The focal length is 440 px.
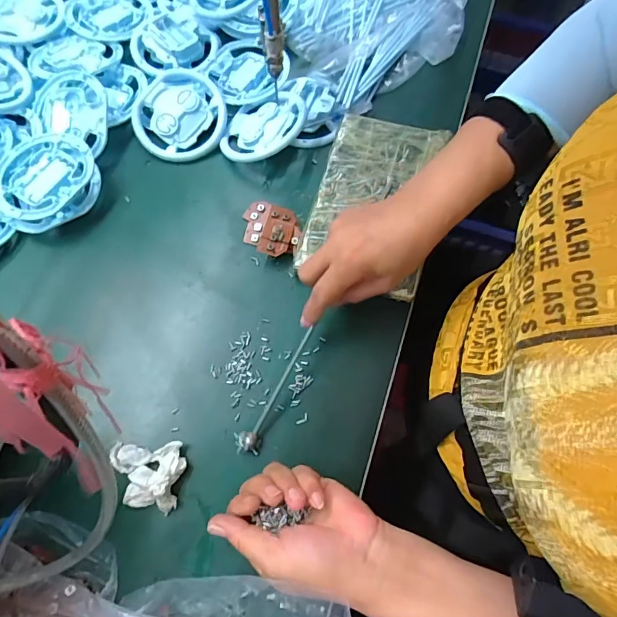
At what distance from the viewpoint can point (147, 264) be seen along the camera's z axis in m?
0.453

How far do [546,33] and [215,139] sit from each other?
1.074m

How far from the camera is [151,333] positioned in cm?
43.0

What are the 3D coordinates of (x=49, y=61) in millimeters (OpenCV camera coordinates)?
(-310, -296, 524)

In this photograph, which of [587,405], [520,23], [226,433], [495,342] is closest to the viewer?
[587,405]

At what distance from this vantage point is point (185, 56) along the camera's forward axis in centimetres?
53.4

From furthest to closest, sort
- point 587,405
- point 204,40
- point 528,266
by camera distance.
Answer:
point 204,40 → point 528,266 → point 587,405

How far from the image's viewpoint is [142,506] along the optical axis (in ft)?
1.201

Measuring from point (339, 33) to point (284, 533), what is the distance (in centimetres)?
57.3

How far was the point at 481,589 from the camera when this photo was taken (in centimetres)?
28.7

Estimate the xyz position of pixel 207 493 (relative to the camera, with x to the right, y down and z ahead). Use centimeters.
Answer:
(-8.7, 15.8, 37.6)

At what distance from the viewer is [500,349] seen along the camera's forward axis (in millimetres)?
331

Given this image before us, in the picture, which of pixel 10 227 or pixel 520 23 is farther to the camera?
pixel 520 23

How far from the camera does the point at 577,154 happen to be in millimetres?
235

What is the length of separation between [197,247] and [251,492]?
0.255m

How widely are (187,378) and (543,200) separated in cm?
32.3

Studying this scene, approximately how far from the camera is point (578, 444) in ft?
0.680

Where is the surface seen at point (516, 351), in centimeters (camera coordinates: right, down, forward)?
(11.9, 2.5, 25.2)

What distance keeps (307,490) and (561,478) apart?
0.553 ft

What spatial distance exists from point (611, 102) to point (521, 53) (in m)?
1.138

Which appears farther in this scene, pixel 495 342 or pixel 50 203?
pixel 50 203

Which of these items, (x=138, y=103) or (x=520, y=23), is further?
(x=520, y=23)

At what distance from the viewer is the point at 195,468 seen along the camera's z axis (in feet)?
1.263
